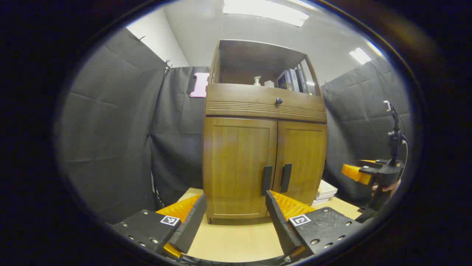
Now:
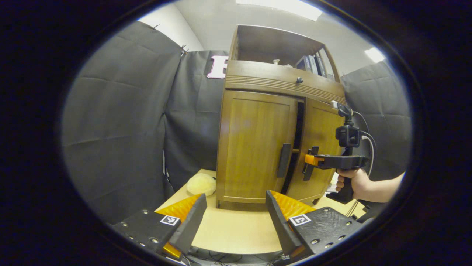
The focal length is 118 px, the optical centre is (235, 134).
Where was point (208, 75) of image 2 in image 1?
[191, 94]
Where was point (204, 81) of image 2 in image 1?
[187, 101]
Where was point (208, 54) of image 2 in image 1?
[191, 71]
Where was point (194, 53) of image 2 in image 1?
[178, 69]
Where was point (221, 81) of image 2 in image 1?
[203, 102]
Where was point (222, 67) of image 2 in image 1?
[205, 85]
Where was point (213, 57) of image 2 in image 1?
[196, 74]
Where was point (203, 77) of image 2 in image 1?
[186, 96]
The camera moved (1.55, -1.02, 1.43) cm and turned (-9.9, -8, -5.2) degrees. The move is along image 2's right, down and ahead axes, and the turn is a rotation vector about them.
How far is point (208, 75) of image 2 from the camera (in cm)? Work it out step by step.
In image 1: (191, 94)
Lens distortion: too large to triangulate
Depth by eye ≈ 117.9 cm
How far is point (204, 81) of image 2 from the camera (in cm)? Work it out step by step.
In image 1: (187, 101)
Lens distortion: too large to triangulate
Depth by eye ≈ 117.6 cm
